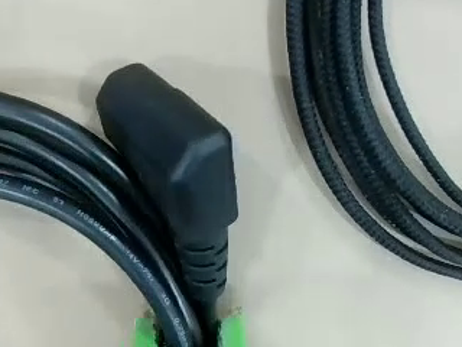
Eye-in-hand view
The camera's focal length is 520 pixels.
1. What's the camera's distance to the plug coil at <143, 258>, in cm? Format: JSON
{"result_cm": 12.7}
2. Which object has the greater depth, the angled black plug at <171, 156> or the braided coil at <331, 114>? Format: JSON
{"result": "braided coil"}
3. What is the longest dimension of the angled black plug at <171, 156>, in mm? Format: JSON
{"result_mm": 49}
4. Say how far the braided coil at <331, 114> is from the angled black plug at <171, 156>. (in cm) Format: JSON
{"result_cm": 5.2}
